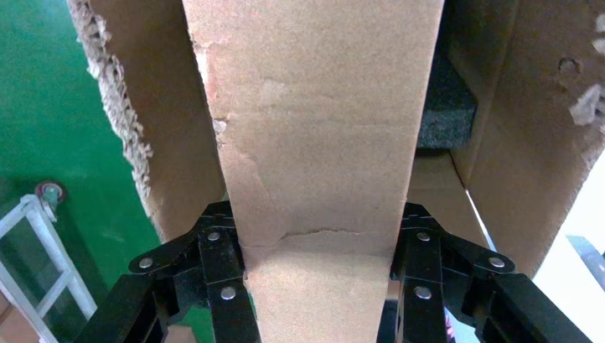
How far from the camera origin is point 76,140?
3.738ft

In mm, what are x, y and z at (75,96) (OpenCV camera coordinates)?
(-671, -221, 1047)

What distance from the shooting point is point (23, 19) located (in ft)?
3.037

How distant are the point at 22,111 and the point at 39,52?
0.230 m

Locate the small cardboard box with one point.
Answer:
[313, 127]

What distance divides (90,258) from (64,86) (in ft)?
2.637

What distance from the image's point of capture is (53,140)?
114.5 centimetres

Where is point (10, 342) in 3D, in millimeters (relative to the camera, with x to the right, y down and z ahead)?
(-867, 508, 1016)

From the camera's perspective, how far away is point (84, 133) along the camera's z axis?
1.120 m

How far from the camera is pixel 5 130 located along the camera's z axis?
1133mm

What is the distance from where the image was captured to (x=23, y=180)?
4.118 ft

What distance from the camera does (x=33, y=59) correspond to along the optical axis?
988mm

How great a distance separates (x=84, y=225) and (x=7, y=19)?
75.8 cm

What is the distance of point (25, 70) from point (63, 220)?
61.5cm

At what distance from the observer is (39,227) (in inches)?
45.24
